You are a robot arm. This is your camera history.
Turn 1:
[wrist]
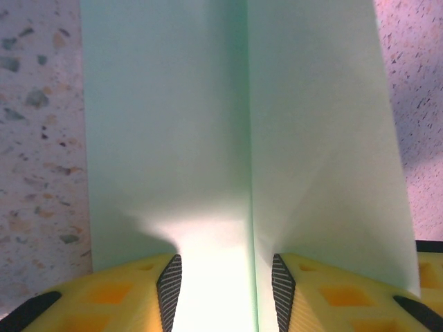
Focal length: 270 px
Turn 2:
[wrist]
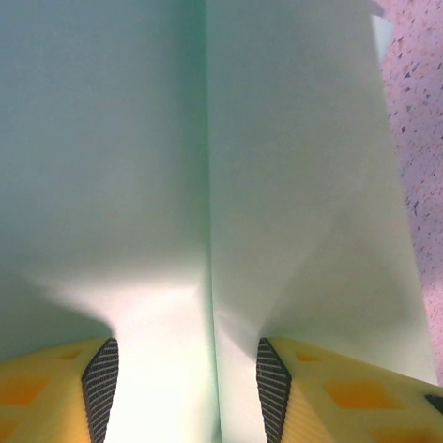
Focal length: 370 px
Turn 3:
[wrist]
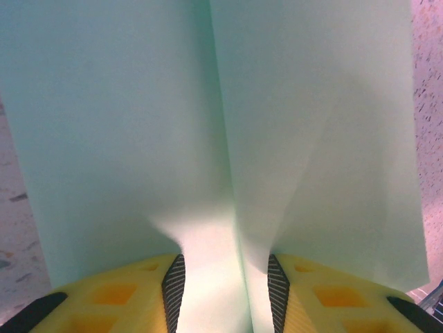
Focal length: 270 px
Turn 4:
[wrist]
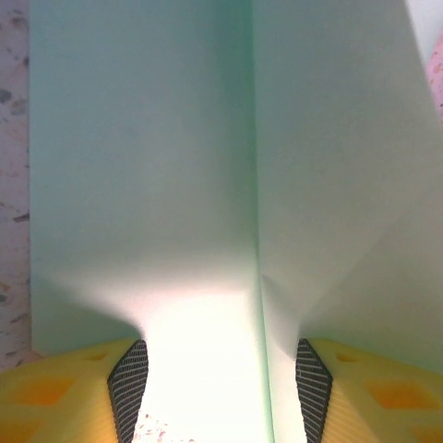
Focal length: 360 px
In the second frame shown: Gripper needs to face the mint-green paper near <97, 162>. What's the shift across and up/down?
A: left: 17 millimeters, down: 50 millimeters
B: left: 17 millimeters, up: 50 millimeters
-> B
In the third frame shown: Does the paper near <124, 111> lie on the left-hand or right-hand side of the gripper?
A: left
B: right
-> A
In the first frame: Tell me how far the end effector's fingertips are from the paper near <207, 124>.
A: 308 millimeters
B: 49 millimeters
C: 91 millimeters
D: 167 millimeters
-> B
